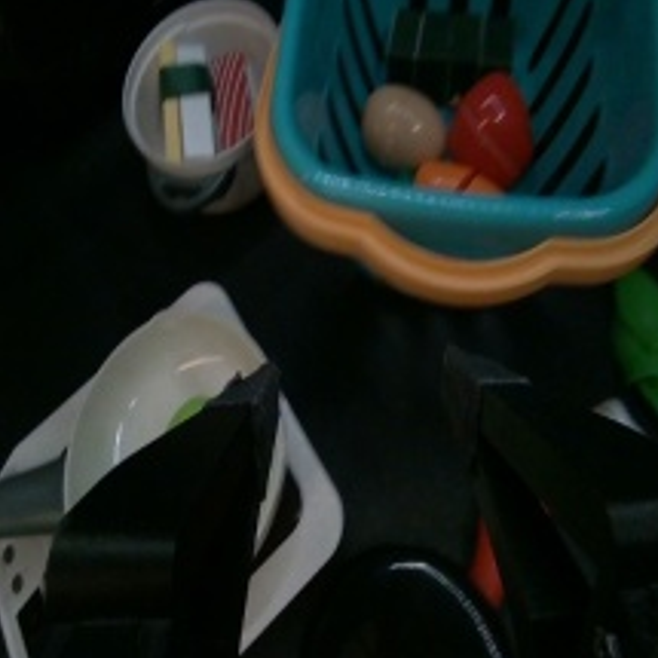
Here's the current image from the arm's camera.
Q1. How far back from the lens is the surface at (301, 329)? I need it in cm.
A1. 31 cm

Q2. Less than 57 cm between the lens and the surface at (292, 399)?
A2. Yep

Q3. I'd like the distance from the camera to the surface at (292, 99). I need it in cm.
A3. 22 cm

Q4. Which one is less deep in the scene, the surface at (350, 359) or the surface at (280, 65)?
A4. The surface at (280, 65)

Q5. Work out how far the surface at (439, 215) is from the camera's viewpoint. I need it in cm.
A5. 20 cm

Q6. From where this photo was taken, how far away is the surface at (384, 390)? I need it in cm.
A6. 29 cm

